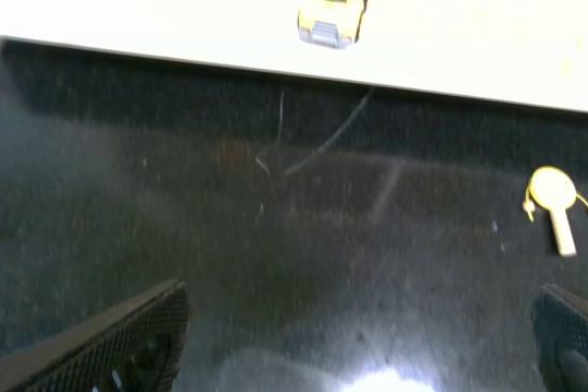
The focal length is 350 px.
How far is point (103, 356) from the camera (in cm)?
6.7
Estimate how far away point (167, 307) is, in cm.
8.7
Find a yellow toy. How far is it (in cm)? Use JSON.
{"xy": [328, 28], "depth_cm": 32.5}
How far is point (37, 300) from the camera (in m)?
0.336
